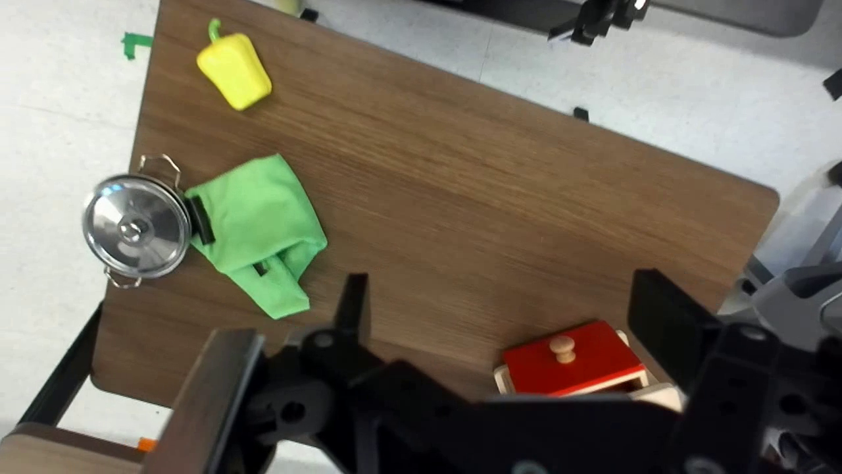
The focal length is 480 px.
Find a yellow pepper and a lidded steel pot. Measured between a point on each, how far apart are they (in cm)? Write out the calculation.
Yellow pepper: at (236, 71), depth ≈ 43.3 cm
Lidded steel pot: at (136, 228), depth ≈ 46.7 cm
Offset across the image ≈ 17.8 cm
Depth offset = 46.7 − 43.3 = 3.4 cm
Distance = √(offset across the image² + depth offset²) = √(17.8² + 3.4²) = 18.1 cm
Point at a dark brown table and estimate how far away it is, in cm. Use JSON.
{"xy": [473, 197], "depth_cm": 48.5}
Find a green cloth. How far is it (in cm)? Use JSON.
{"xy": [264, 216], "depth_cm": 47.6}
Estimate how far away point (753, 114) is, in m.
1.150
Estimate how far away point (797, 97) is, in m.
1.137
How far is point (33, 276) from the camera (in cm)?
130.0
